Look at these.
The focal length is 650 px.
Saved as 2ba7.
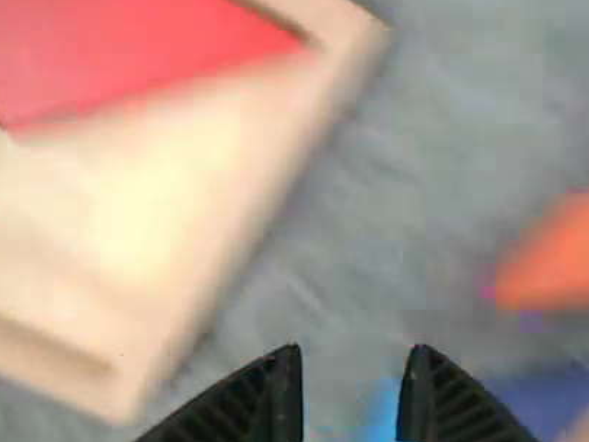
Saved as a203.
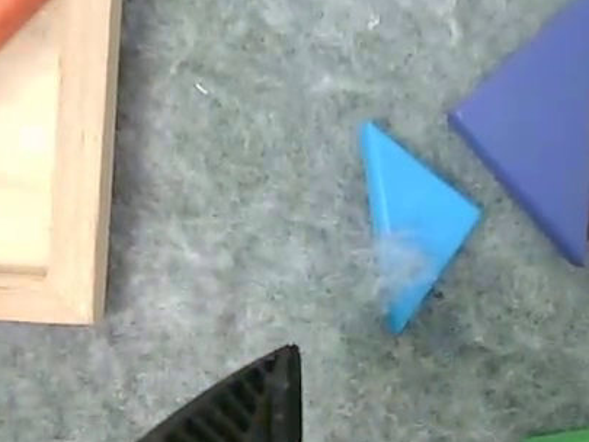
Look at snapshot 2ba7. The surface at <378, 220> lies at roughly 17 cm from the camera.
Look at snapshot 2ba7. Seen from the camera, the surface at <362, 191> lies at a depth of 17 cm.
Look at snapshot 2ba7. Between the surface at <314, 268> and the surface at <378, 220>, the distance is 2 cm.
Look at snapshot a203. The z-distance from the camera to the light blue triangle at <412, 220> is 14 cm.
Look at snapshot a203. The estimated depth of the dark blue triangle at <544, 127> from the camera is 15 cm.
